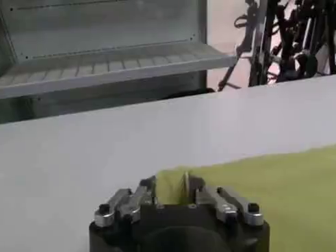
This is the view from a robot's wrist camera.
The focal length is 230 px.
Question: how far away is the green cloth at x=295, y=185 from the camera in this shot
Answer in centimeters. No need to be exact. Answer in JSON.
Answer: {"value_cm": 22}

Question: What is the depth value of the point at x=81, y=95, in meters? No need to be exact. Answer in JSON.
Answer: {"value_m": 1.11}

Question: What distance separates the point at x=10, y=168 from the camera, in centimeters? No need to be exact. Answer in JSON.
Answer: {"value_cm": 26}

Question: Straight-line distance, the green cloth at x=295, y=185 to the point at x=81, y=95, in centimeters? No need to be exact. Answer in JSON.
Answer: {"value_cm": 107}

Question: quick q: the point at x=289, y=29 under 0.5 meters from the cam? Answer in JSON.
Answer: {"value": false}

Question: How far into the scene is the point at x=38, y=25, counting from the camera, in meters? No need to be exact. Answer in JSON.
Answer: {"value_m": 0.95}

